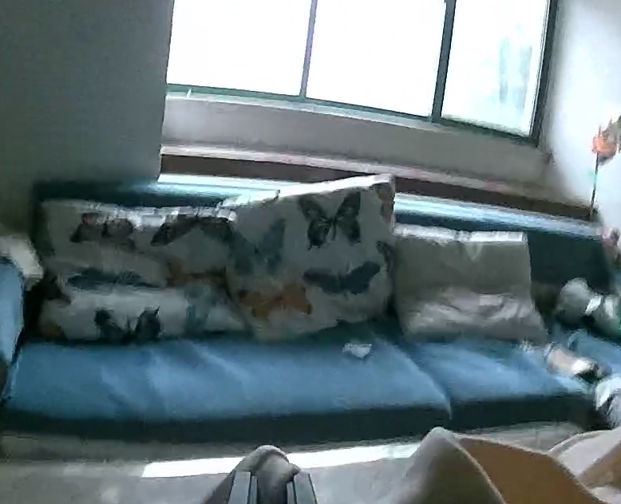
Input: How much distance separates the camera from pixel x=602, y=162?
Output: 2.45 m
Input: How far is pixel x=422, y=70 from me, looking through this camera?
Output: 2.92 m
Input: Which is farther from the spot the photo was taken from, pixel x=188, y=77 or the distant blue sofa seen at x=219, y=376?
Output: pixel x=188, y=77
